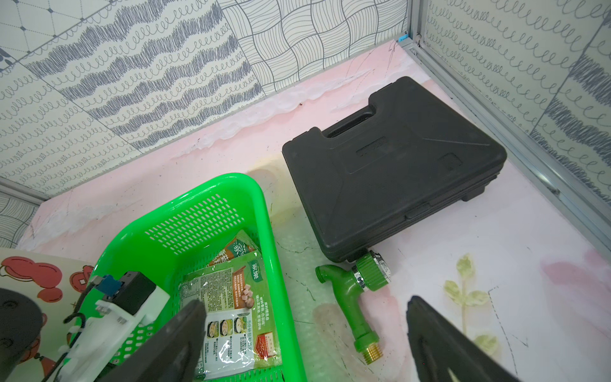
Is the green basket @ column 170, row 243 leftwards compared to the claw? yep
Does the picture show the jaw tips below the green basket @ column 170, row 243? yep
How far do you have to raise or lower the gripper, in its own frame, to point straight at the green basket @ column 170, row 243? down: 14.5 centimetres
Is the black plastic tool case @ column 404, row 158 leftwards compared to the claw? nope
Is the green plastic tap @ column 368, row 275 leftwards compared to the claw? nope
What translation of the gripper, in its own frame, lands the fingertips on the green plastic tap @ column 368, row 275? right: 7.2 centimetres, down: 10.3 centimetres, forward: 11.2 centimetres
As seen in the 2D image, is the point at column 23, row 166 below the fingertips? nope
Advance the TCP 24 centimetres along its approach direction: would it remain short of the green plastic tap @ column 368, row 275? nope
